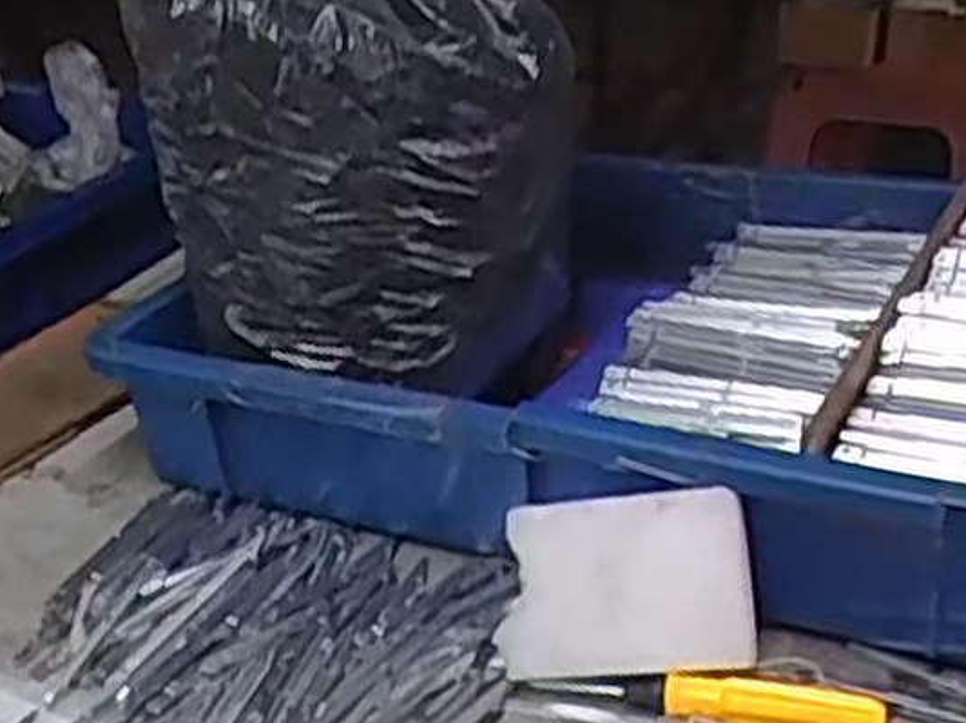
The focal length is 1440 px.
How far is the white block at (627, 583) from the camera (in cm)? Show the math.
Edges: (495, 633), (758, 633)
Physical size: about 9.2 cm
Apparent size = 758 - 495 = 263 px
Depth = focal length * physical size / apparent size = 1440 * 9.2 / 263 = 50.4 cm
